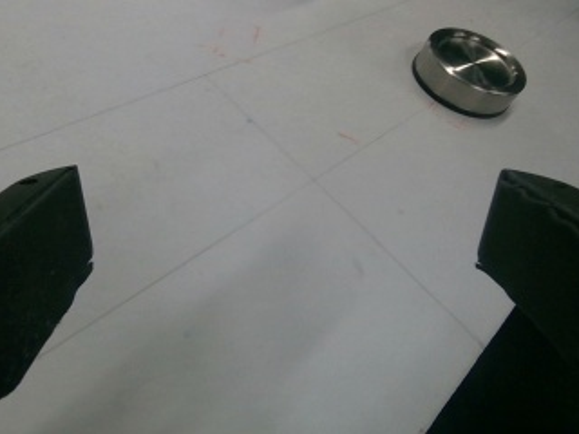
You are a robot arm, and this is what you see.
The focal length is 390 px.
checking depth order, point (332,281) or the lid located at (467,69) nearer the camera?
Point (332,281)
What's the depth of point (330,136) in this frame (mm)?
Approximately 226mm
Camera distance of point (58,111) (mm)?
Approximately 185mm
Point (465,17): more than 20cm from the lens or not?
Yes
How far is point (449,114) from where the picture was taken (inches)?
Approximately 10.5in
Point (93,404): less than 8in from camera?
Yes
